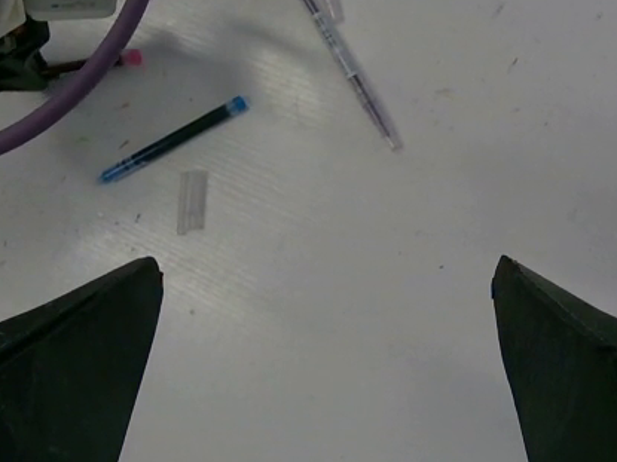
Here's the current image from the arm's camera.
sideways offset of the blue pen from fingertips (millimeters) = 133 left
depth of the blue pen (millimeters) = 398
